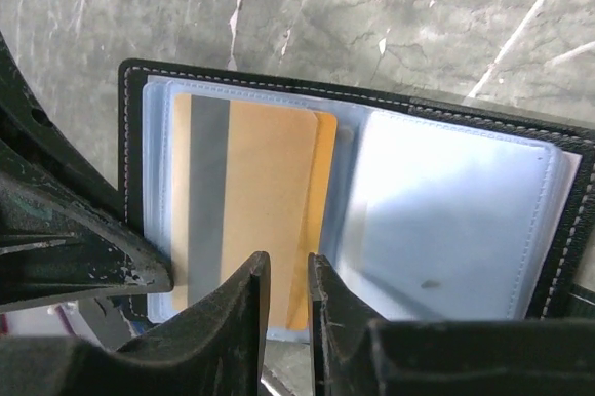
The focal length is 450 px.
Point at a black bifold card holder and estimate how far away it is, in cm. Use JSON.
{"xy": [440, 193], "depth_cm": 13.5}
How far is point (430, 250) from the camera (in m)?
0.14
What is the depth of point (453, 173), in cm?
13.1
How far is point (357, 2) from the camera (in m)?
0.16
